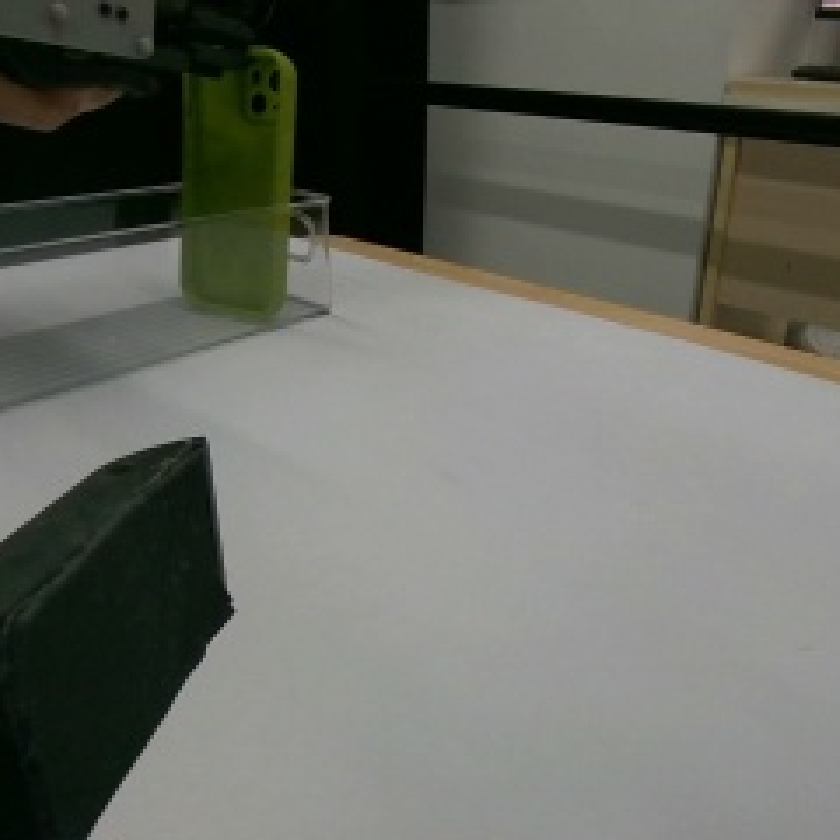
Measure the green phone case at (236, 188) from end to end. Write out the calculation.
Real size ≈ 13.5 cm
Endpoints: (230, 312), (242, 71)
Apparent size = √((242 - 230)² + (312 - 71)²) = 241 px
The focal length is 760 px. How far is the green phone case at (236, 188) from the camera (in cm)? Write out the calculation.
Depth = focal length · real size / apparent size = 760 · 13.5 / 241 = 42.6 cm
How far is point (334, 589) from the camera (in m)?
0.249
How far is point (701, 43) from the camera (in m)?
1.371
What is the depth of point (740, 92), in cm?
137.9
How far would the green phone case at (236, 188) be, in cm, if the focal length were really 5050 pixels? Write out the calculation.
Depth = focal length · real size / apparent size = 5050 · 13.5 / 241 = 282.9 cm
